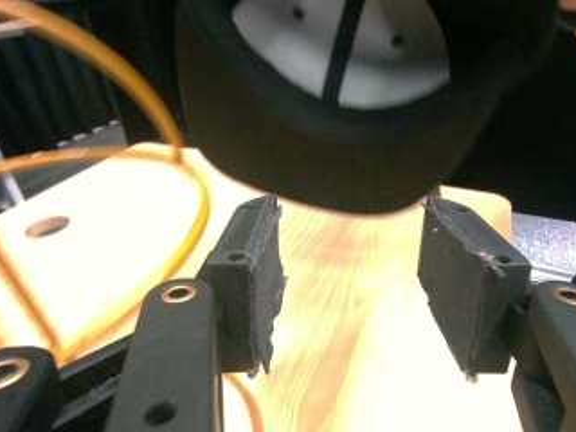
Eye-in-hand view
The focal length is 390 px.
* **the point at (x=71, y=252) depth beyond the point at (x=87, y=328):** 10.1 cm
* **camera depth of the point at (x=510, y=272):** 7.1 cm
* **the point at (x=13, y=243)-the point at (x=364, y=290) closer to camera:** the point at (x=364, y=290)
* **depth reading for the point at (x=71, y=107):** 231.5 cm
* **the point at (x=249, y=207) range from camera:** 10.2 cm
